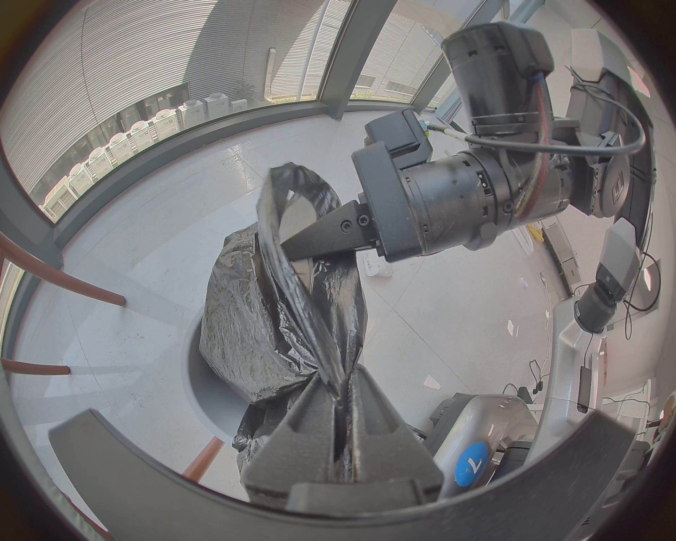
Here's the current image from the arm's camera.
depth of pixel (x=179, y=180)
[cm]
46.5 cm
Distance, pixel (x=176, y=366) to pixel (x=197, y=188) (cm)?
53.0 cm
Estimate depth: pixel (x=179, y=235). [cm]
42.1 cm
